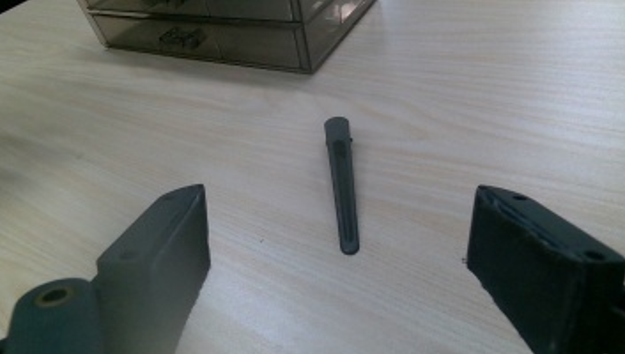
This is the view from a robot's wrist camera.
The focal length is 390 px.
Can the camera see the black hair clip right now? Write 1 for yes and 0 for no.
1
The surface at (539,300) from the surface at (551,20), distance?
26 centimeters.
